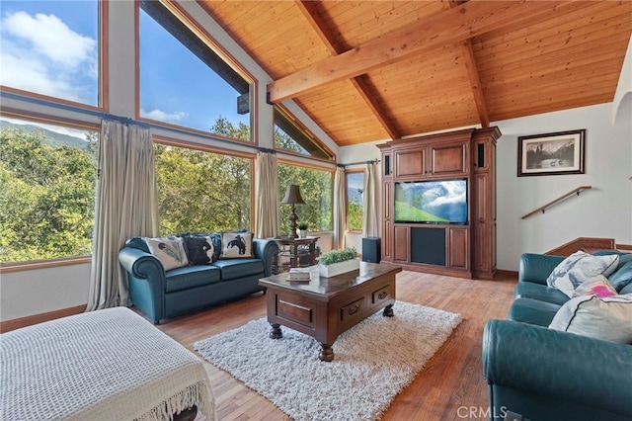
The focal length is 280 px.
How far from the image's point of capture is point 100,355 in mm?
1162

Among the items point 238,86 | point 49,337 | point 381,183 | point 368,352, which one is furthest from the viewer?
point 381,183

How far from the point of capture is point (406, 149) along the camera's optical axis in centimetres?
518

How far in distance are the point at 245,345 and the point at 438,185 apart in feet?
13.2

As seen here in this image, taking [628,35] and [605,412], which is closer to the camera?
[605,412]

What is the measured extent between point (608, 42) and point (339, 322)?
4561 mm

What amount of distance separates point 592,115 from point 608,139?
0.44m

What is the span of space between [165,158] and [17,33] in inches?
68.8

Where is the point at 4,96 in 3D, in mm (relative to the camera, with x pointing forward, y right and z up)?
(2656, -2925, 1071)

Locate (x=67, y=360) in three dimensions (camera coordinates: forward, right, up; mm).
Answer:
(1127, -989, -596)

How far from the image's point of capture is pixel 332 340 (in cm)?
208

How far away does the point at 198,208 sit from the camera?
4.16 m

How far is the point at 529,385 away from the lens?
41.4 inches

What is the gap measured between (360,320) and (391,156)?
375cm

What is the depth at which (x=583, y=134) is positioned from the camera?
4297mm

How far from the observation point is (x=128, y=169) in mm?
3336

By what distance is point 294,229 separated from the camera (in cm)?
479

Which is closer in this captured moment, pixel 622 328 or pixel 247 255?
pixel 622 328

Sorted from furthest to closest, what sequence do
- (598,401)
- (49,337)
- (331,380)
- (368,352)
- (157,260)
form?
(157,260) → (368,352) → (331,380) → (49,337) → (598,401)

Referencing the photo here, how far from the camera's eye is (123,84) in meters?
3.41

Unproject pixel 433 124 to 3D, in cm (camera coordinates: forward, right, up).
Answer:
(539, 223, 165)

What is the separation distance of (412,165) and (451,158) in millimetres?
662

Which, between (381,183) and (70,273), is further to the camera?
(381,183)
